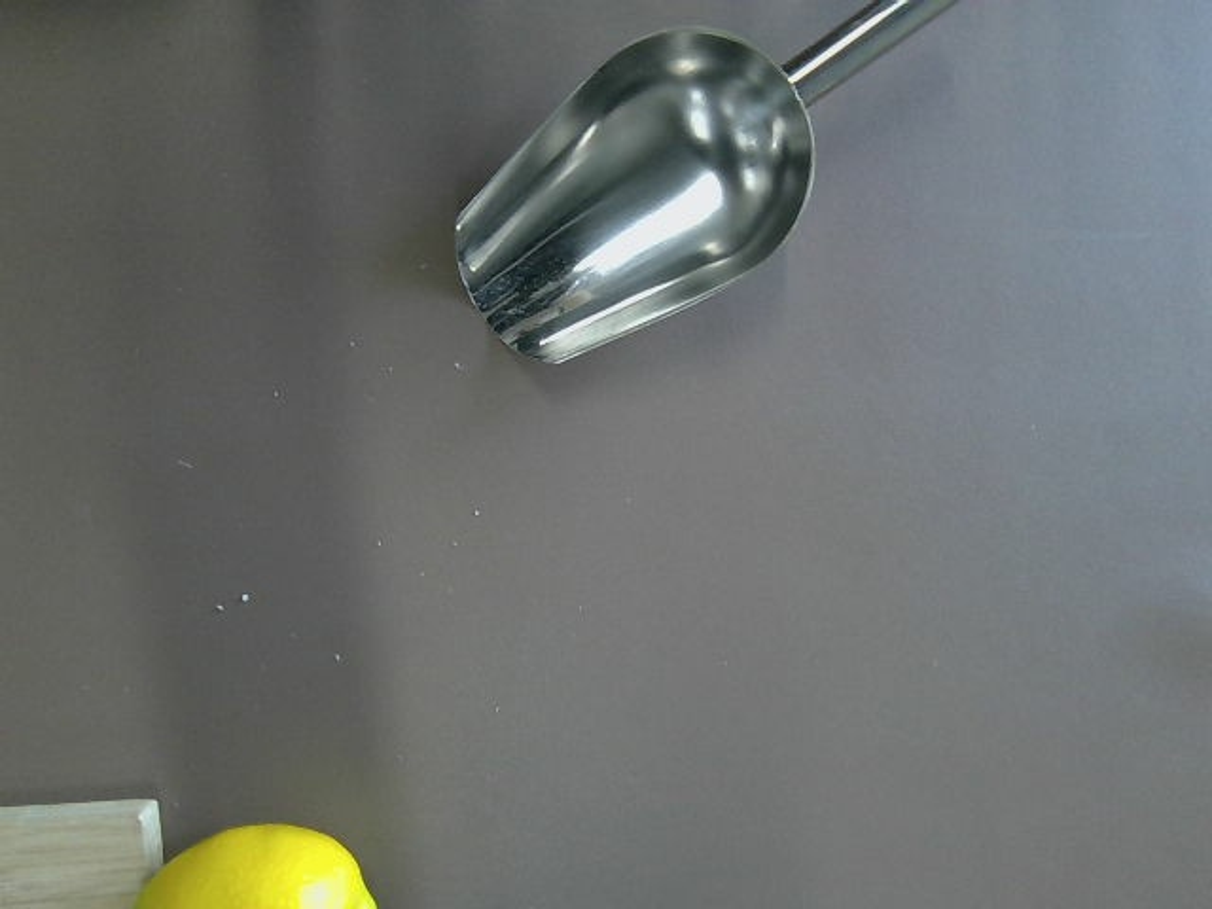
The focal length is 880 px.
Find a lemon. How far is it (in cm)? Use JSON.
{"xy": [256, 870], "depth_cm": 33.6}
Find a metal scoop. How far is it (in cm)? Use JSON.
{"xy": [644, 190], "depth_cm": 34.3}
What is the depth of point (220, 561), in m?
0.364
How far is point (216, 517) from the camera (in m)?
0.363
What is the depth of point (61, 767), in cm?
36.4
